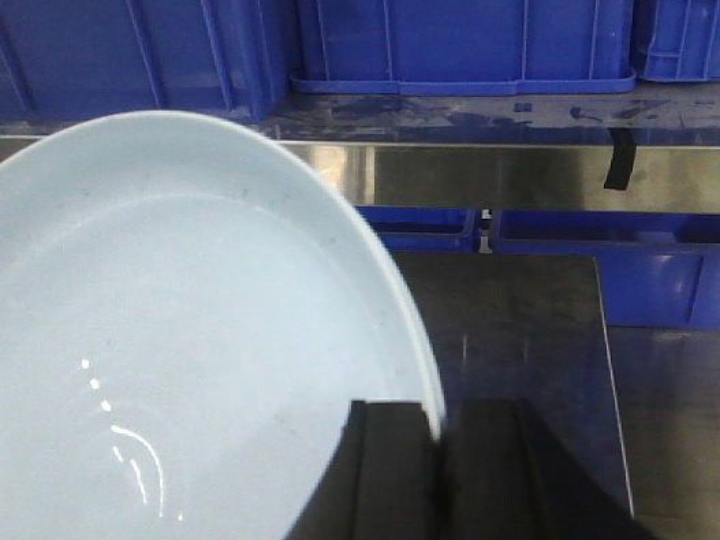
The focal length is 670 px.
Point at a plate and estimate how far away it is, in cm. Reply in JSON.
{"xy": [201, 306], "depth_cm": 17.4}
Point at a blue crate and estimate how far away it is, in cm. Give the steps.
Pixel: (420, 26)
Edges: (301, 26), (630, 26)
Span in the image = 630 - 301 = 329 px
Physical span ≈ 33.0 cm
Depth = focal length · physical span / span in the image = 670 · 33.0 / 329 = 67.2 cm
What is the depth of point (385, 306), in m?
0.14
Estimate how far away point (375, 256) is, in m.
0.14
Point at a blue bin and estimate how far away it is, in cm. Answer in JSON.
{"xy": [101, 37], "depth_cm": 61.1}
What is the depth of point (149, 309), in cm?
17.7
